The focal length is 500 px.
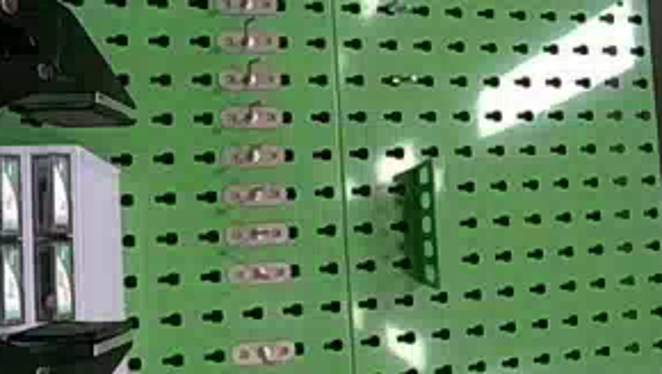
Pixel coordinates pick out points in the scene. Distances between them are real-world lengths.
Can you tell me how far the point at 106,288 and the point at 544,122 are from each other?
64.4 centimetres

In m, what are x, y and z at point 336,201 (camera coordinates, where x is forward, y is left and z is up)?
(0.678, -0.008, -0.021)

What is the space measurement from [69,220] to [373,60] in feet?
1.456

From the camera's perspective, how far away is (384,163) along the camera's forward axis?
0.697m

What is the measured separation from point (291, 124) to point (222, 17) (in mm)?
170

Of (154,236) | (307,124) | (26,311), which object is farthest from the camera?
(307,124)

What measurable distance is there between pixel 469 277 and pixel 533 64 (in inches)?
13.30

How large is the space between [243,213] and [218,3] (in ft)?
0.935

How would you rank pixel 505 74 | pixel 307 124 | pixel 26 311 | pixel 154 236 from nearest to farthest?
1. pixel 26 311
2. pixel 154 236
3. pixel 307 124
4. pixel 505 74

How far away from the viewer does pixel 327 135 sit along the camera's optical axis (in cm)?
68.7

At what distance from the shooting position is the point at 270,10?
2.276 ft

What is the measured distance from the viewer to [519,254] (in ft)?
2.344

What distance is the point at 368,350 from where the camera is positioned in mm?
661

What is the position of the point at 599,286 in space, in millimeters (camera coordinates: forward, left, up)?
(740, -415, -153)

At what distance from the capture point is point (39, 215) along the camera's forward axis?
473mm

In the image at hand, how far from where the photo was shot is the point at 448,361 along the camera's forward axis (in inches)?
26.70

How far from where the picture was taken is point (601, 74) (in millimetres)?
772

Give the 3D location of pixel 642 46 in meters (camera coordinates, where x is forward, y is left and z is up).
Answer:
(0.794, -0.503, 0.226)

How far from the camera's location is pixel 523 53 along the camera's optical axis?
29.86 inches

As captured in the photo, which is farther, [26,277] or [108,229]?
[108,229]

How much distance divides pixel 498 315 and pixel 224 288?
0.391 m

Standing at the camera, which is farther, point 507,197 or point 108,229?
point 507,197

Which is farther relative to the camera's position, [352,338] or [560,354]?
[560,354]
